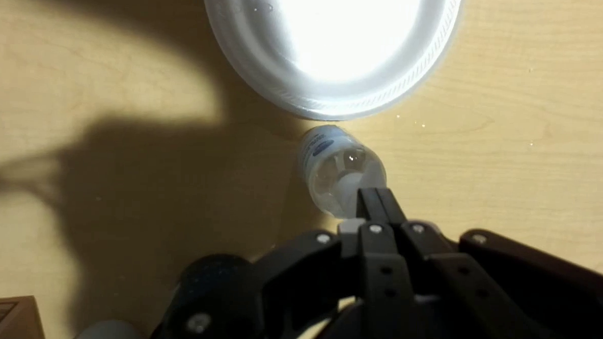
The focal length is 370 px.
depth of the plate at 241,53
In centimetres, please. 32.2
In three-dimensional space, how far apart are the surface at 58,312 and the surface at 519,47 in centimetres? 52.5
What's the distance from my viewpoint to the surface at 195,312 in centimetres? 8.9
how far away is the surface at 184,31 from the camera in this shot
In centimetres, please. 31.8
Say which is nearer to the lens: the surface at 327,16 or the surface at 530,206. surface at 327,16
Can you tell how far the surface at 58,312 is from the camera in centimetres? 37.6
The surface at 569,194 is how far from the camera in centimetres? 41.5
